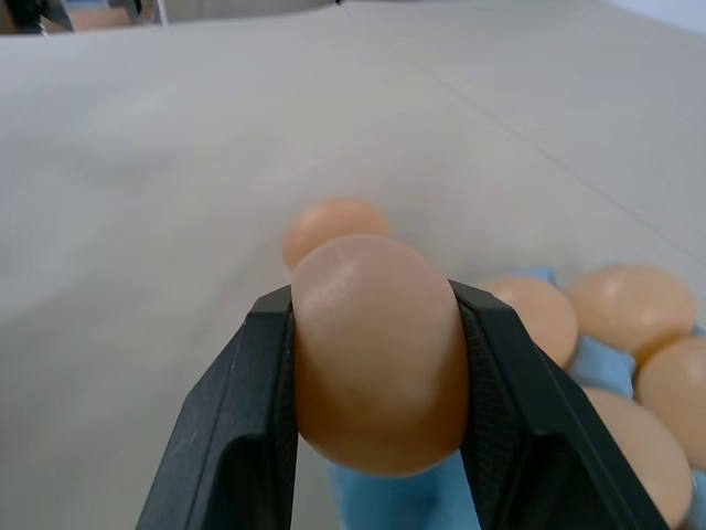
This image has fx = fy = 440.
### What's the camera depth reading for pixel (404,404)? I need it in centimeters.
7.1

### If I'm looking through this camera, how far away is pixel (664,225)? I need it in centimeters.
26.5

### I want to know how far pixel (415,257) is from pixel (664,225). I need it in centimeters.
25.8

